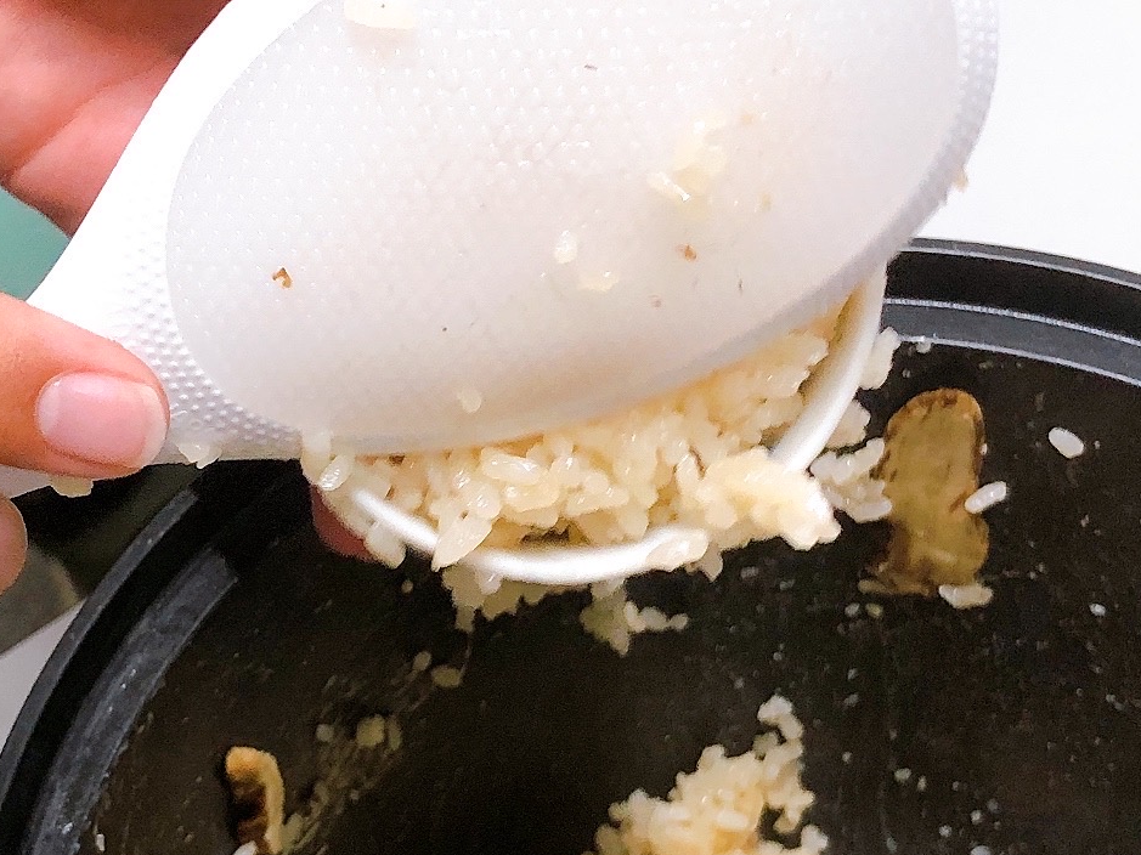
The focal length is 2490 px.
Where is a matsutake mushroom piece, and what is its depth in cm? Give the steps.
Pixel: (933, 494)
Opposite edges: (924, 594), (942, 391)
Size in pixels = √((942 - 924)² + (594 - 391)²) = 204 px
Actual size ≈ 2.8 cm
Distance from the camera = focal length · actual size / size in pixels = 2490 · 2.8 / 204 = 34.2 cm
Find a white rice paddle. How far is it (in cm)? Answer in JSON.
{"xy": [551, 140], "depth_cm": 26.5}
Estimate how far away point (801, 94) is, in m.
0.268
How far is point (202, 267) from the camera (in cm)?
27.1
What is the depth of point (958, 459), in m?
0.341
